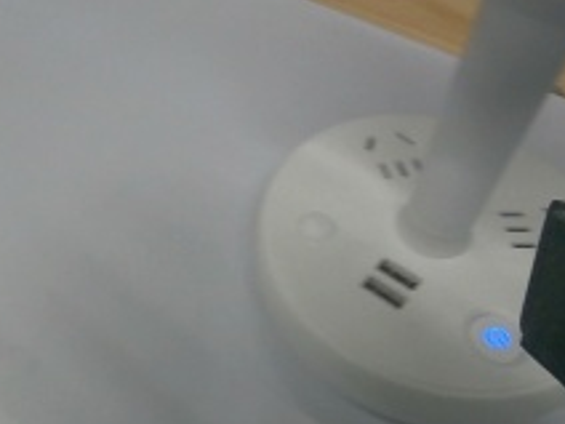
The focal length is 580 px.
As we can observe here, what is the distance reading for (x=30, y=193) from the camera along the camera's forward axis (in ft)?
0.77

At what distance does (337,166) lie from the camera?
21.8 centimetres

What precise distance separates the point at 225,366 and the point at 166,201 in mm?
76

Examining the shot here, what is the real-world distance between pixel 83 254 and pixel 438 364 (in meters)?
0.13

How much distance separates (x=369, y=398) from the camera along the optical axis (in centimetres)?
18.0

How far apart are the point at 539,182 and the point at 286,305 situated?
0.342ft

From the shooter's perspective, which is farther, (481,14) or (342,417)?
(342,417)

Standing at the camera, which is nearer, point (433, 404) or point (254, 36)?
point (433, 404)

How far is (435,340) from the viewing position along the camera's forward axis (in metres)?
0.18

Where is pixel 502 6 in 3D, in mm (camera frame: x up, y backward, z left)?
(45, -135, -47)

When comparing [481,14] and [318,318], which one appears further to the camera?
[318,318]

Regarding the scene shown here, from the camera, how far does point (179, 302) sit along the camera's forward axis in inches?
8.33

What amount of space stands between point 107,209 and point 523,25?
0.537ft

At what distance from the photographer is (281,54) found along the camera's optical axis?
0.30 m

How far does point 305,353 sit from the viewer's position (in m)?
0.18

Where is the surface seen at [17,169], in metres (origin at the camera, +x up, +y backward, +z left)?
(0.019, -0.243, 0.118)

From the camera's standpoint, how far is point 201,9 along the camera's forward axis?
0.33 m

